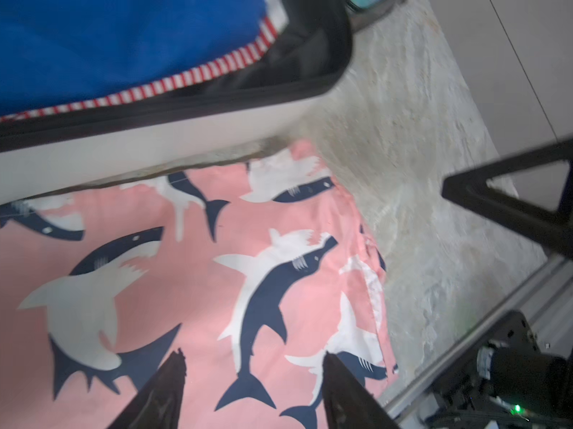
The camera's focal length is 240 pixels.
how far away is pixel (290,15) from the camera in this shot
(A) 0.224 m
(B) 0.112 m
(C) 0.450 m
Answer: A
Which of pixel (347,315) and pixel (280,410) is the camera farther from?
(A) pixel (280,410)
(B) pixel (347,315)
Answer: B
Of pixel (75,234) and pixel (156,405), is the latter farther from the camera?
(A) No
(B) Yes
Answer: A
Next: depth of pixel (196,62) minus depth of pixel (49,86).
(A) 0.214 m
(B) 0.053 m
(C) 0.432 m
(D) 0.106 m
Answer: B
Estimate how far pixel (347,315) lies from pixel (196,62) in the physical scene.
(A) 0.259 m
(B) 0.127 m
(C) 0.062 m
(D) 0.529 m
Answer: A
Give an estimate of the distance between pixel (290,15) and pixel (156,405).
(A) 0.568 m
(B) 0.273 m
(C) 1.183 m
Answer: B
